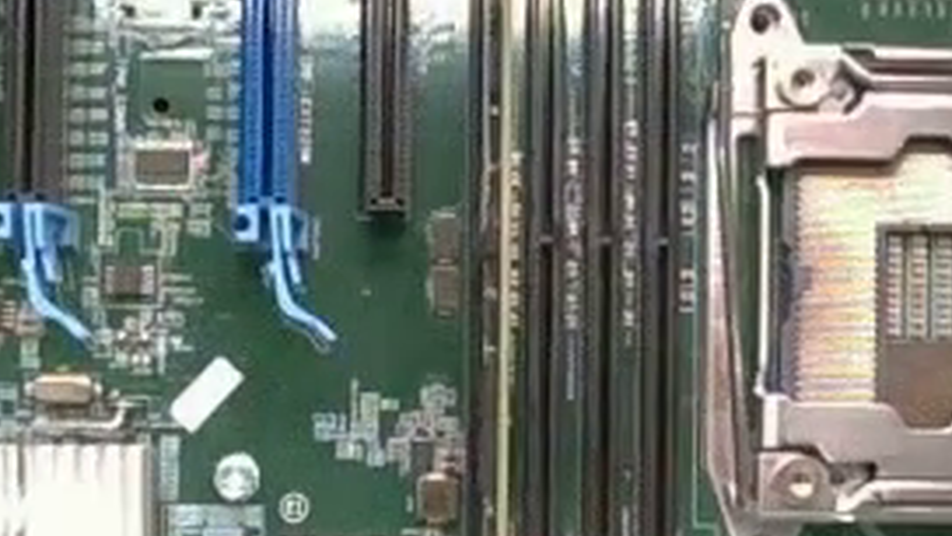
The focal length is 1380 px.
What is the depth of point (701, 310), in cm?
24.4
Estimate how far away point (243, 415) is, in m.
0.243
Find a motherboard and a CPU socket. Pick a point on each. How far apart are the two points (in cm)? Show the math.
Motherboard: pixel (656, 222), depth ~ 24.3 cm
CPU socket: pixel (922, 338), depth ~ 24.4 cm
Gap in the image plane ~ 5.2 cm
Depth gap = 24.4 - 24.3 = 0.1 cm
Total distance = sqrt(gap in the image plane**2 + depth gap**2) = sqrt(5.2**2 + 0.1**2) = 5.2 cm
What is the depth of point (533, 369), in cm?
24.2
